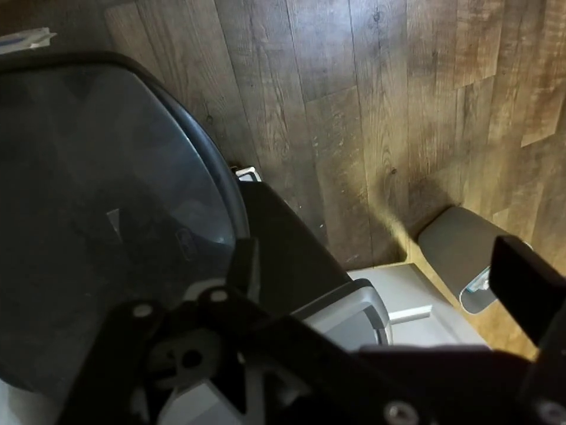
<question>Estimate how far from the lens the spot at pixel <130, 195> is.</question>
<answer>approx. 400 mm</answer>
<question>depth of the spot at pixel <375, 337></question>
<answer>approx. 701 mm</answer>
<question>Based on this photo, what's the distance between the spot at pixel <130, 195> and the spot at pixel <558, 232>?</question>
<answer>approx. 1941 mm</answer>
